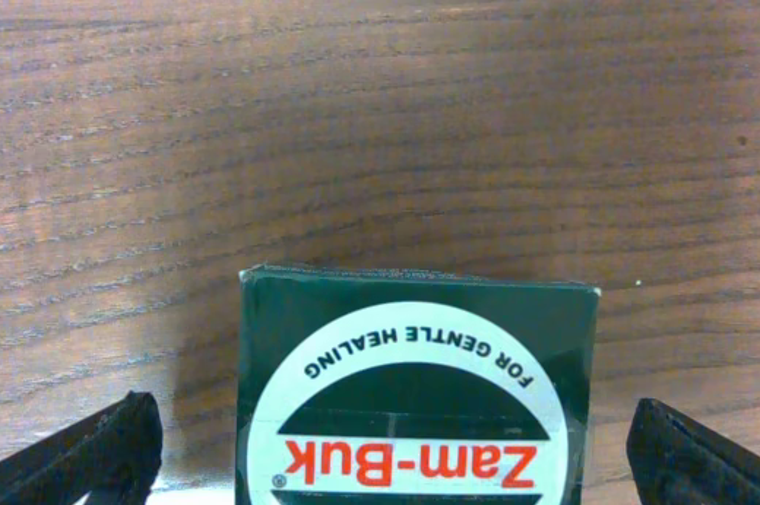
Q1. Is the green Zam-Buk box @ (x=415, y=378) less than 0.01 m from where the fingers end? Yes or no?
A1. No

